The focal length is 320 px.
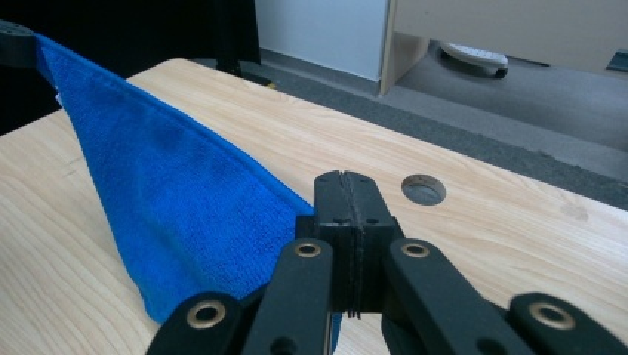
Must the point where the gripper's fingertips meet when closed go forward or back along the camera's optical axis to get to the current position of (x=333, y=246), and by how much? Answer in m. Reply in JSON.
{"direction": "back", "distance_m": 0.033}

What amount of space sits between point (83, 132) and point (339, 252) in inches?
8.67

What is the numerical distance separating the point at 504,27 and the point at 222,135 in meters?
1.19

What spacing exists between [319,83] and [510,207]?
148.4cm

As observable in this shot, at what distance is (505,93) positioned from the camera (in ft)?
5.16

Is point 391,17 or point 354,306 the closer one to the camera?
point 354,306

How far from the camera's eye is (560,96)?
154.0cm

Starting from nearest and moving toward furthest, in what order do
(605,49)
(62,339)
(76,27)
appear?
(62,339) < (605,49) < (76,27)

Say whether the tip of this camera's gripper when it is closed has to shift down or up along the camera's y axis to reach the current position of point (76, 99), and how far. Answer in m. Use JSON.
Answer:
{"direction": "up", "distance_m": 0.059}

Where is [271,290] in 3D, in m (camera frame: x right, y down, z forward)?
(-0.007, 0.020, 0.056)

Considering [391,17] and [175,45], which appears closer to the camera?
[391,17]

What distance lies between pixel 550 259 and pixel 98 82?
0.40m

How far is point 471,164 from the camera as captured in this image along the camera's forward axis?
0.40 metres

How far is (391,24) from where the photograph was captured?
1380 mm

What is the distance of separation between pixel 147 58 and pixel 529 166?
67.20 inches

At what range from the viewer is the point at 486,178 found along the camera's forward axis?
379 mm

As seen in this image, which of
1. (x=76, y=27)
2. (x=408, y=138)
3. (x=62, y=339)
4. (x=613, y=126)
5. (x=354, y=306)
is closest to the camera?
(x=354, y=306)

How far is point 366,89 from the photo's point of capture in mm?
1630

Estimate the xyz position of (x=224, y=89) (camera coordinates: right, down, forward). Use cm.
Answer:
(-15.1, -14.9, 54.7)

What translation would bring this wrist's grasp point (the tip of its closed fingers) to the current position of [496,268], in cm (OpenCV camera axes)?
(16.1, 7.8, 18.3)

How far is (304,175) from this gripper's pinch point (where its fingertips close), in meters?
0.28

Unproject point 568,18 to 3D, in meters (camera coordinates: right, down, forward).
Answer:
(0.829, -0.517, 1.040)

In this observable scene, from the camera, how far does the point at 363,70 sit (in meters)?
1.58

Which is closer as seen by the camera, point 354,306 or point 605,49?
point 354,306

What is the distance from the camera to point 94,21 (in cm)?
126.2

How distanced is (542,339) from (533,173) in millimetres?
1382

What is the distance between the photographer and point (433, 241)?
318 millimetres
